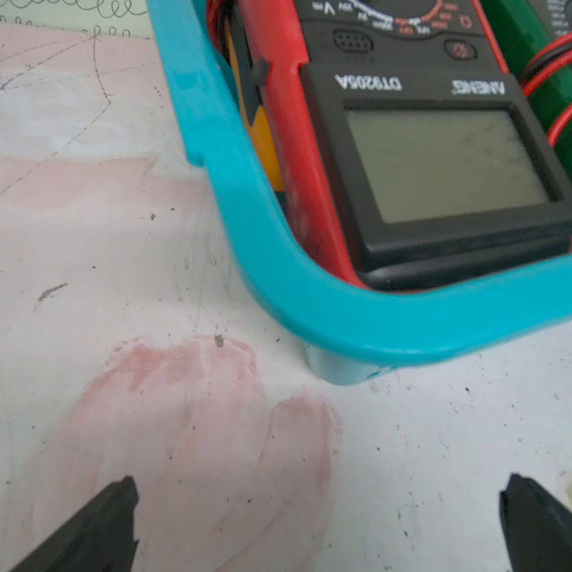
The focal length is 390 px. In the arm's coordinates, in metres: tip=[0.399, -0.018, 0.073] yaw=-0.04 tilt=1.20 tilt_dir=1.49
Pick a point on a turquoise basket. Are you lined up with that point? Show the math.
Turquoise basket: at (375, 318)
Where the gripper would land, going straight down: (305, 548)
Offset right in the picture ≈ 0.005 m
Offset up in the picture ≈ 0.017 m
Picture right, in the arm's axes = (cos(yaw), sin(yaw)) = (cos(-0.04), sin(-0.04)) = (0.999, -0.040)
Picture up, in the arm's axes = (-sin(yaw), cos(yaw)) = (0.040, 0.999)
Move = offset right · picture right + offset up · picture up = 0.005 · (0.999, -0.040) + 0.017 · (0.040, 0.999) = (0.006, 0.017) m
Goal = tip + move = (0.399, -0.018) + (0.006, 0.017) = (0.405, -0.001) m
Distance to move = √(0.006² + 0.017²) = 0.018 m
Lined up (within 0.02 m)? 0.018 < 0.02, so yes
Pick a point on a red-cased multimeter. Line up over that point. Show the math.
Red-cased multimeter: at (433, 157)
Where the gripper would land, going straight down: (305, 548)
Offset right in the picture ≈ 0.026 m
Offset up in the picture ≈ 0.071 m
Picture right, in the arm's axes = (cos(yaw), sin(yaw)) = (cos(-0.04), sin(-0.04)) = (0.999, -0.040)
Picture up, in the arm's axes = (-sin(yaw), cos(yaw)) = (0.040, 0.999)
Move = offset right · picture right + offset up · picture up = 0.026 · (0.999, -0.040) + 0.071 · (0.040, 0.999) = (0.029, 0.070) m
Goal = tip + move = (0.399, -0.018) + (0.029, 0.070) = (0.428, 0.052) m
Distance to move = √(0.029² + 0.070²) = 0.076 m
Lined up already (within 0.02 m)? 0.076 ≥ 0.02, so no
